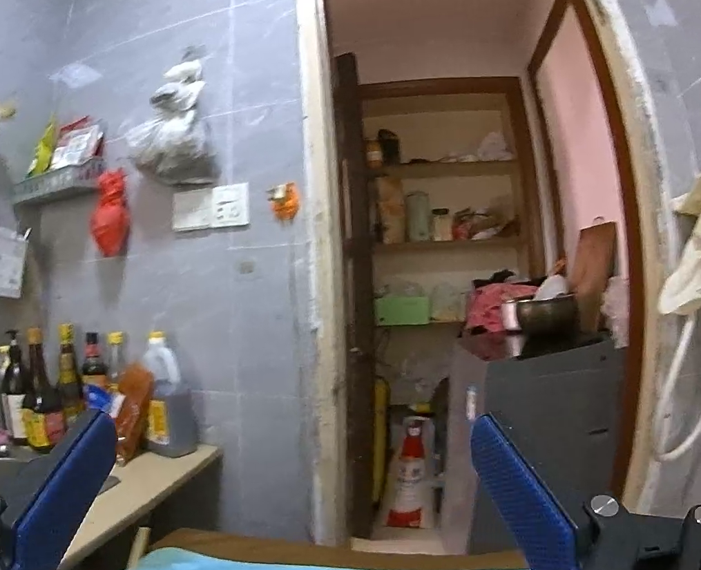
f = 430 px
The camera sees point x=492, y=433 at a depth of 10.0 centimeters.
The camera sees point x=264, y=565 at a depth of 40.1 centimeters.
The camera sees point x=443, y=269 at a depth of 210.9 centimeters.
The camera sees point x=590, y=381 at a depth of 107.1 centimeters.
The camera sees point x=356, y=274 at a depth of 161.1 centimeters.
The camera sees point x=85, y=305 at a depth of 88.2 centimeters.
